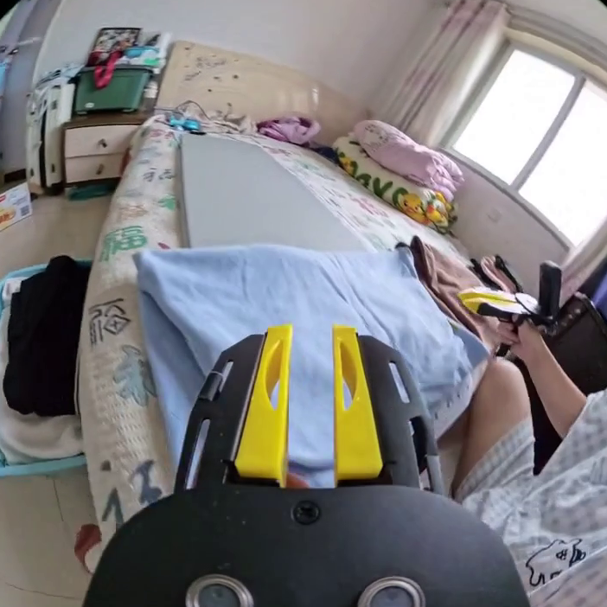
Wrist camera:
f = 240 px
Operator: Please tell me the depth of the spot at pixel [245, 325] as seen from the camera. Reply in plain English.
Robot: Somewhere near 26.4 cm.
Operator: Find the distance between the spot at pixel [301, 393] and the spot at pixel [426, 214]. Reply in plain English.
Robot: About 140.7 cm, straight-line.
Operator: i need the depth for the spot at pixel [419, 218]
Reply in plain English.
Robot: Maybe 127.8 cm.
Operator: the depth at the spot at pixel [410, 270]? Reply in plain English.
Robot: About 54.6 cm.
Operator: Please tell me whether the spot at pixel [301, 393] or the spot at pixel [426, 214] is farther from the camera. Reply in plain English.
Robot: The farther one is the spot at pixel [426, 214].
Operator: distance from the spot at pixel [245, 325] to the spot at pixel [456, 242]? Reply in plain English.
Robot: I'd say 165.2 cm.
